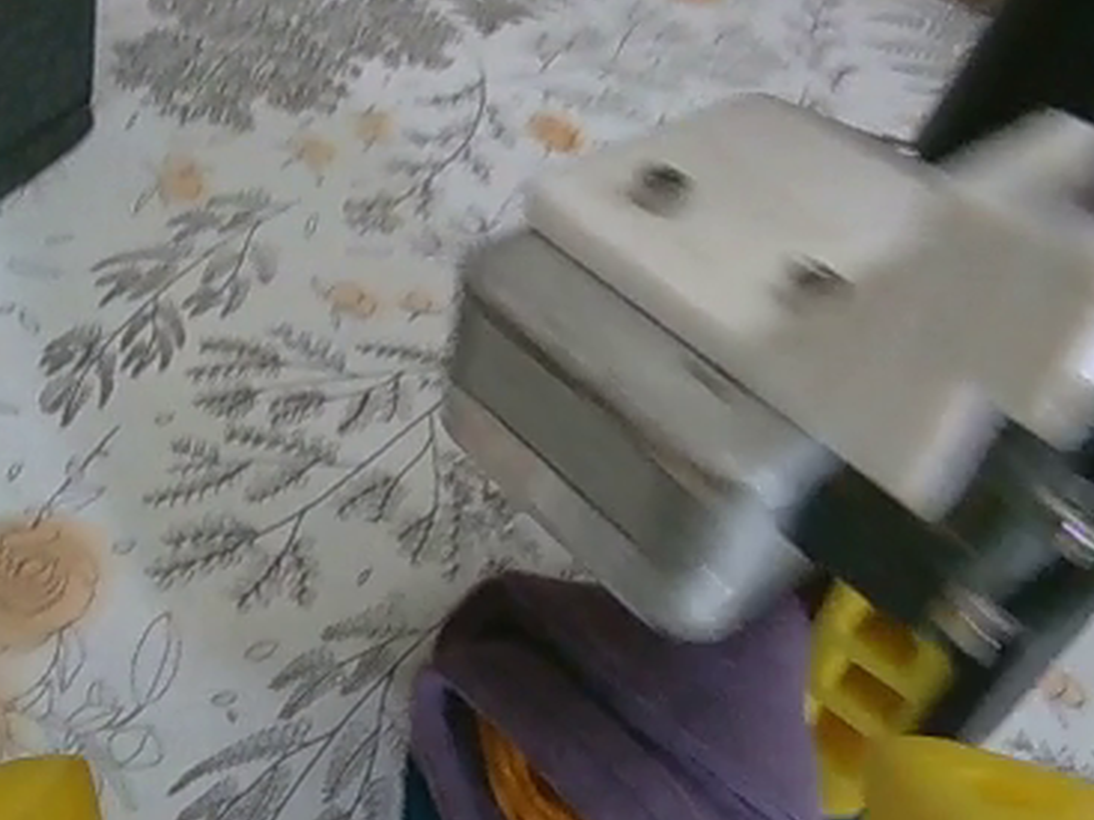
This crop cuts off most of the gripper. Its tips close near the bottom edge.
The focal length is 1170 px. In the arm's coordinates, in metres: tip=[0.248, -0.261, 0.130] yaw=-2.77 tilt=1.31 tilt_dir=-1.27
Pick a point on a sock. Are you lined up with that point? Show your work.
Sock: pixel (666, 782)
Spot straight below the gripper: below the picture
Gap right in the picture ≈ 0.040 m
Gap up in the picture ≈ 0.035 m
Picture right, in the arm's axes = (cos(yaw), sin(yaw)) = (cos(-2.77), sin(-2.77)) = (-0.932, -0.363)
Picture up, in the arm's axes = (-sin(yaw), cos(yaw)) = (0.363, -0.932)
Move = gap right × picture right + gap up × picture up = 0.040 × (-0.932, -0.363) + 0.035 × (0.363, -0.932) = (-0.025, -0.047) m
Target = tip + move = (0.248, -0.261) + (-0.025, -0.047) = (0.223, -0.308) m
Length of the move = √((-0.025)² + (-0.047)²) = 0.053 m
Lined up (within 0.02 m)? 0.053 ≥ 0.02, so no
